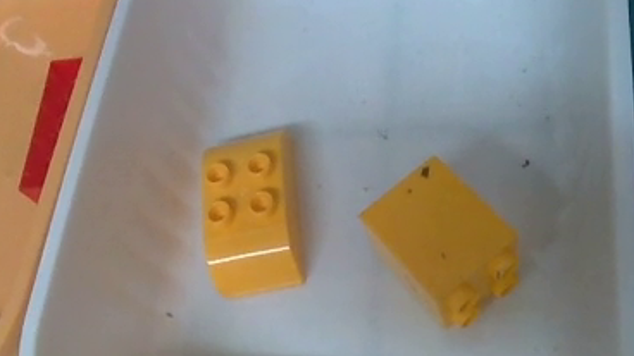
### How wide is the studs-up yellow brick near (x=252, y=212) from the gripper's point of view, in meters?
0.031 meters

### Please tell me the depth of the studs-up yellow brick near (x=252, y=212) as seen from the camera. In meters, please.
0.239 meters

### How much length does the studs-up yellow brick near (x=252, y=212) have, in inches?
2.3 inches

